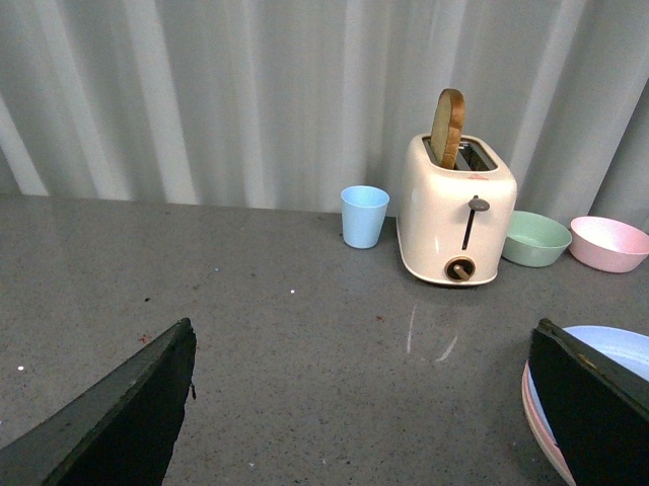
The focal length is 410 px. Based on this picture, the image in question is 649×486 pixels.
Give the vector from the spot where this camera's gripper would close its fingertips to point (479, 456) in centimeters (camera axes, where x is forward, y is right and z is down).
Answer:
(26.6, 13.3, 16.9)

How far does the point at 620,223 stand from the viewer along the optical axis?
71.7cm

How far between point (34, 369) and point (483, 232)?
0.55m

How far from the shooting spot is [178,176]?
29.71 inches

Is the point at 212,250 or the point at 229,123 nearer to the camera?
the point at 212,250

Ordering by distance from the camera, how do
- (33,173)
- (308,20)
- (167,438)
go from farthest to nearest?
(33,173)
(308,20)
(167,438)

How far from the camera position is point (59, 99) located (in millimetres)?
692

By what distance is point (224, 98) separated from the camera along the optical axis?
0.69 m

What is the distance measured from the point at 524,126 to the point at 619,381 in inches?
27.72

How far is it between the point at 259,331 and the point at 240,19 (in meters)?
0.46

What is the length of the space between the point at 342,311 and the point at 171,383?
457 mm

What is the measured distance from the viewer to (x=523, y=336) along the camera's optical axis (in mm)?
510

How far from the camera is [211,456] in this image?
35.8 cm

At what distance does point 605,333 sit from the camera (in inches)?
18.17

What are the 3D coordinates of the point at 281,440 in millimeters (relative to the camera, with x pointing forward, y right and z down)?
(373, -39, 178)

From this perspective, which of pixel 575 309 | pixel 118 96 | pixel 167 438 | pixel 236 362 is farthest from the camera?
pixel 118 96

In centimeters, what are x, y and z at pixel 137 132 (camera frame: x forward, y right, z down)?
(73.3, -34.0, -21.3)

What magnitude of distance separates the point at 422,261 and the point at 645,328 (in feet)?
1.00

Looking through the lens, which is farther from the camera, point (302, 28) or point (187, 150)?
point (187, 150)

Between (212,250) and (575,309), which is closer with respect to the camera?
(575,309)

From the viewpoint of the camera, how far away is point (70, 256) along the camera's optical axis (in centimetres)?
62.3

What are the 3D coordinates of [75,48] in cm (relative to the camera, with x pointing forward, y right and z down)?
(62.6, -38.8, -31.4)

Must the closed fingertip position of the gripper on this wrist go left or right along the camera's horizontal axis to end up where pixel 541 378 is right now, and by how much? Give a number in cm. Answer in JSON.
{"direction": "right", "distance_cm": 4.2}

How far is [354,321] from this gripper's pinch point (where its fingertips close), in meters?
0.43

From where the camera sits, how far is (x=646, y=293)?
23.65 inches

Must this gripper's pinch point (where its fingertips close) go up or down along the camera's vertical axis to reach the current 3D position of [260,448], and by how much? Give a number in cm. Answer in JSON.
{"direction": "down", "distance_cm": 16.0}

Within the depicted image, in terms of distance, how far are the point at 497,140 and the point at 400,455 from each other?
0.57 m
